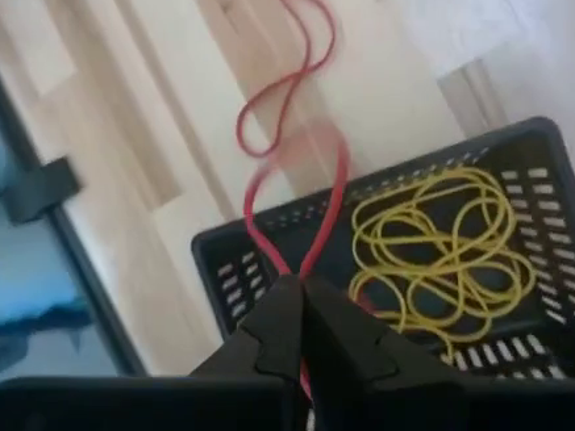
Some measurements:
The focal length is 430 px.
Query: i need the depth for the point at (423,13)
[centimeters]
Result: 22
Query: Relative to the camera, is the point at (123,368) farther off than the point at (323,183)? Write 1 for yes and 0 for no.
Result: 1
Query: Is the point at (261,49) at less than 50 cm from the camera? Write 1 for yes and 0 for no.
Result: 1
